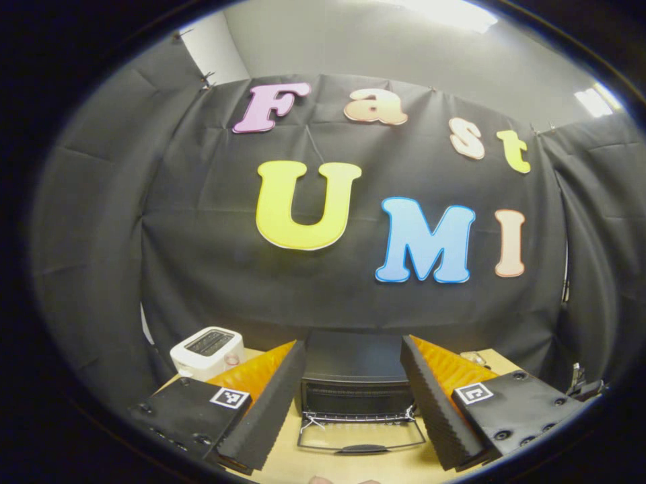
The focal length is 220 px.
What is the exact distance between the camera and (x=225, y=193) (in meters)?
0.71

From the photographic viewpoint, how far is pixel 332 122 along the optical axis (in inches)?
28.28

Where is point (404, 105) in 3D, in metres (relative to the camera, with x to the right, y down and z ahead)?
(0.329, -0.677, 0.707)

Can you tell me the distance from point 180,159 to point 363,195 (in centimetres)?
78.3

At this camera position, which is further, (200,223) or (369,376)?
(200,223)

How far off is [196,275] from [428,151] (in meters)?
1.02

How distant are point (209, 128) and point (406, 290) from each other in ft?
3.62

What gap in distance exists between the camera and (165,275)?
67.2cm

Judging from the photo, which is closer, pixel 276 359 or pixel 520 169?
pixel 276 359

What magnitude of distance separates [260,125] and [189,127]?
1.206 ft

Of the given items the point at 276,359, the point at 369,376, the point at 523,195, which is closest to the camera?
the point at 276,359

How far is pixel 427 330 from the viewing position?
64.8 centimetres

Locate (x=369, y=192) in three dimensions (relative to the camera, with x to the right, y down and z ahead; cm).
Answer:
(15.3, -19.1, 69.9)

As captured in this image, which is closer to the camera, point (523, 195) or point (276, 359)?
point (276, 359)

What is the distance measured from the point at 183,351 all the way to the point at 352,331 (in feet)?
1.76

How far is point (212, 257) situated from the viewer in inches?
27.29

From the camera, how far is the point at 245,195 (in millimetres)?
712

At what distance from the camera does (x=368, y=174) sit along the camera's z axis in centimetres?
70.2

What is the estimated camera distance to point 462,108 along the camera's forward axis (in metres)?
0.69

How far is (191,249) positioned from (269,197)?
1.190 ft

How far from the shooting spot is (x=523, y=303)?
0.62 meters

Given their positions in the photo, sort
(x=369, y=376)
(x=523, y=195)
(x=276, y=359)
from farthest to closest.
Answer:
(x=523, y=195)
(x=369, y=376)
(x=276, y=359)

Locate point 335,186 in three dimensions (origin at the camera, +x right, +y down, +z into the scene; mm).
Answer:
(39, -210, 695)
